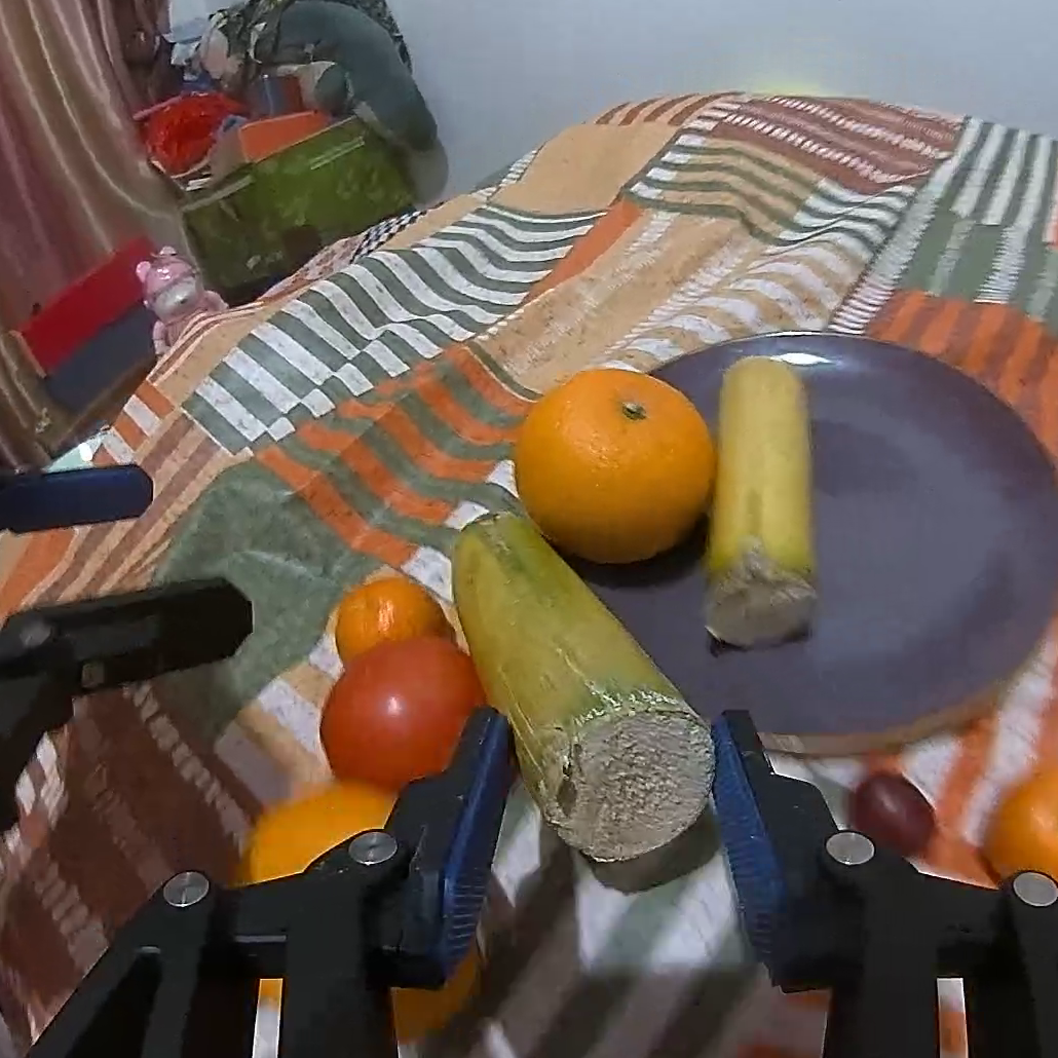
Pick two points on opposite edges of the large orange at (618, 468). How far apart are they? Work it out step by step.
Actual size ≈ 6.5 cm
Opposite edges: (557, 385), (675, 545)
Apparent size = √((675 - 557)² + (545 - 385)²) = 199 px
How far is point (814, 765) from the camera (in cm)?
16.0
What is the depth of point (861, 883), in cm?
6.8
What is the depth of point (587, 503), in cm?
19.3
